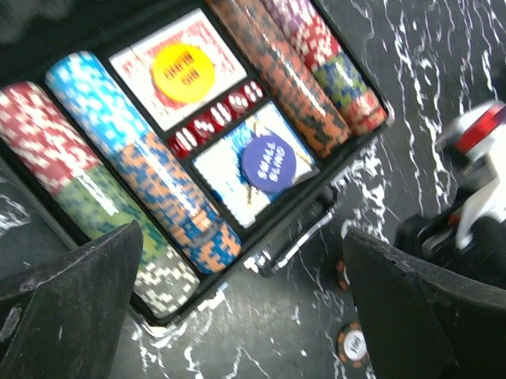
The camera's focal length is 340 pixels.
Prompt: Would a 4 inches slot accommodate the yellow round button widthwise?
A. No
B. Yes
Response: B

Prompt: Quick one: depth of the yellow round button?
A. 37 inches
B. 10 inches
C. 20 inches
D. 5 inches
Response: B

